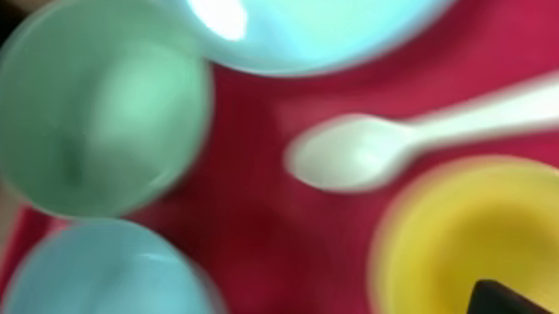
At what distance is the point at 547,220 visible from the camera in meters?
0.23

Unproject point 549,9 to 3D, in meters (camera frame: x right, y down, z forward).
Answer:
(0.120, -0.067, 0.275)

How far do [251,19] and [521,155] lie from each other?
0.486ft

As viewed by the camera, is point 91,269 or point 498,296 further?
point 91,269

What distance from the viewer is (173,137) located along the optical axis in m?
0.32

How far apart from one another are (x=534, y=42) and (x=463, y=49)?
0.03m

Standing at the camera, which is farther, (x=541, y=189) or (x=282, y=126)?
(x=282, y=126)

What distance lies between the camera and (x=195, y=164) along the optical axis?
1.042 ft

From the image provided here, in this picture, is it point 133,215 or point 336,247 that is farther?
point 133,215

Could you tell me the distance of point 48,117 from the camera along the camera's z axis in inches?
12.18

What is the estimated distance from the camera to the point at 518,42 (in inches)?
10.93

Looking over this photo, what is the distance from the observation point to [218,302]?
0.28 metres

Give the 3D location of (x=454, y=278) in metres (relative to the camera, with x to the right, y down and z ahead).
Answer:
(0.072, 0.050, 0.264)

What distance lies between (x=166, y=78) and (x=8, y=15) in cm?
12.1

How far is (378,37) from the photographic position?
29.4 cm

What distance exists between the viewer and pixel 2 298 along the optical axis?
1.093ft

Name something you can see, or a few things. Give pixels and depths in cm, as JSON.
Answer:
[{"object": "yellow cup", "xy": [525, 265], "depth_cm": 25.5}, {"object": "white spoon", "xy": [480, 120], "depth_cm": 27.0}]

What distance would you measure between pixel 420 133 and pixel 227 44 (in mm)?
112
